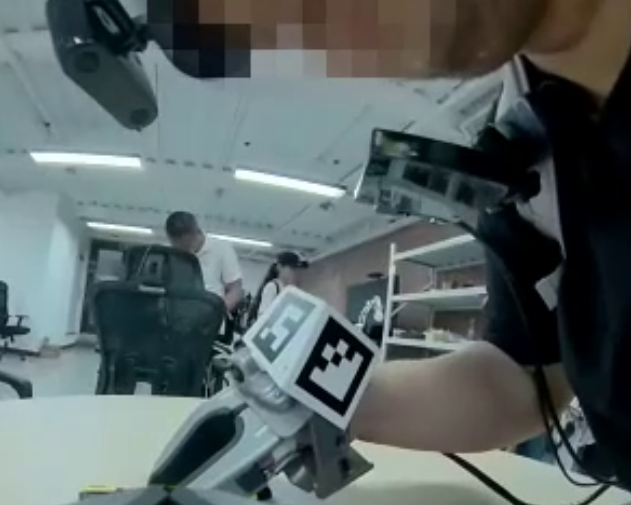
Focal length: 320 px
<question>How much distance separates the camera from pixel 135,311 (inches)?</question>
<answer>Approximately 42.2 inches</answer>
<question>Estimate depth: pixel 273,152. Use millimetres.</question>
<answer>Approximately 4160 millimetres</answer>
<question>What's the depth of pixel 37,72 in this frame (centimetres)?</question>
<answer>Approximately 216.2 centimetres</answer>
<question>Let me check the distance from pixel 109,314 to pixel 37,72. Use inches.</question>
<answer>Approximately 109.7 inches</answer>
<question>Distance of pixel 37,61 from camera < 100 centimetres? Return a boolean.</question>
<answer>False</answer>
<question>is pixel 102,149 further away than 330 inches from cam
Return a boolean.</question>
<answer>False</answer>
